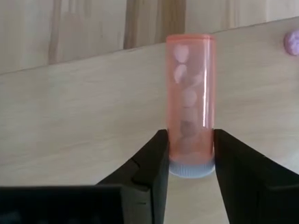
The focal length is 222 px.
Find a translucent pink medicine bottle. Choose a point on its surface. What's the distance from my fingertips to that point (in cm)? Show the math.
Where the fingertips would meet: pixel (193, 138), depth ≈ 10.9 cm
Translucent pink medicine bottle: pixel (189, 107), depth ≈ 9.3 cm
Ahead = object depth - fingertip depth = 9.3 - 10.9 = -1.6 cm
Right of the fingertips ≈ -0.3 cm
Down from the fingertips ≈ -1.5 cm
Straight-line distance = √(ahead² + right² + down²) = √((-1.6)² + (-0.3)² + (-1.5)²) = 2.2 cm
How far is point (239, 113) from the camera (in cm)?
19.6
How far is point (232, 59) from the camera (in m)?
0.194
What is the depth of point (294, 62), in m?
0.201
